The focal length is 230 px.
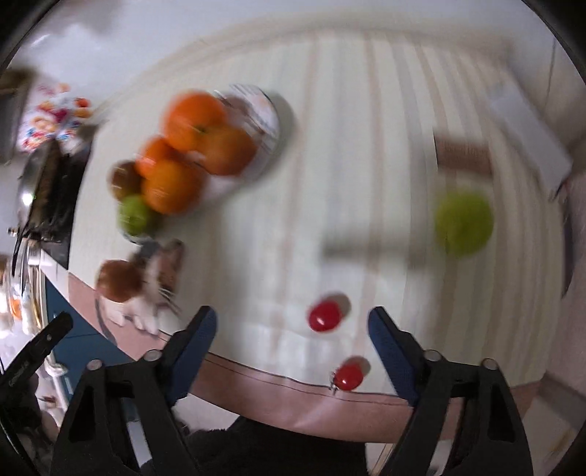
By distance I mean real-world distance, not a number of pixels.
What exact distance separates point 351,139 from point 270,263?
0.497ft

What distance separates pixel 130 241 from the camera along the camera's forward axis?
295 millimetres

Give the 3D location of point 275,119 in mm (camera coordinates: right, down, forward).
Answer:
(-16, -136, 210)

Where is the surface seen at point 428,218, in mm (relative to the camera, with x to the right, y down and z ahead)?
(126, -28, 178)

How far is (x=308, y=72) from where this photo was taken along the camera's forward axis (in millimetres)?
231

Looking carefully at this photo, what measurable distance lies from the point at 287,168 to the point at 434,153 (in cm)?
15.6

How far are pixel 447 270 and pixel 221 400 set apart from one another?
0.945ft

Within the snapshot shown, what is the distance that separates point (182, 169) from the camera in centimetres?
20.8

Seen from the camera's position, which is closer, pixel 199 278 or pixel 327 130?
pixel 327 130

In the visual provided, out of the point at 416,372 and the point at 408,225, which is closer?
the point at 416,372

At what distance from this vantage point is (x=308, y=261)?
8.26 inches

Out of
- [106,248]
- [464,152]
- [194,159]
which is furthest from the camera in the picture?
[106,248]

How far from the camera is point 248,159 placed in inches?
7.81

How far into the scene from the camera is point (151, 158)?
225 mm

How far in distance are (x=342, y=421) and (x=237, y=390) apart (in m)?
0.123

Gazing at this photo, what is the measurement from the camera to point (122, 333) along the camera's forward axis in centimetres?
29.7

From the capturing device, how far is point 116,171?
23.1 centimetres
